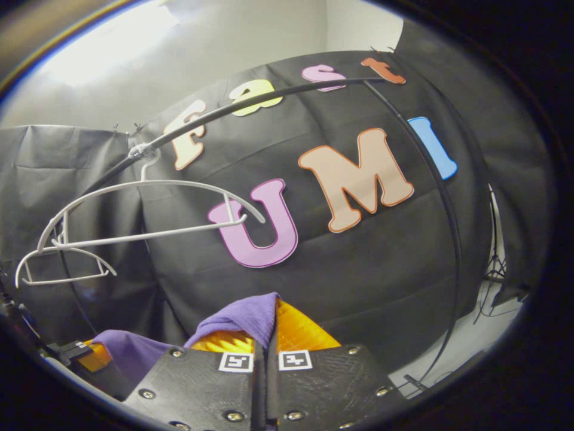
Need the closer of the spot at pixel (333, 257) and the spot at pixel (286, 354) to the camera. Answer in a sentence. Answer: It looks like the spot at pixel (286, 354) is nearer.
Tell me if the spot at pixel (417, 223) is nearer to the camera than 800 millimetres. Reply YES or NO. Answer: YES.
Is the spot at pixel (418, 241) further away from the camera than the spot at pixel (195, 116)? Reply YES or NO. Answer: NO.
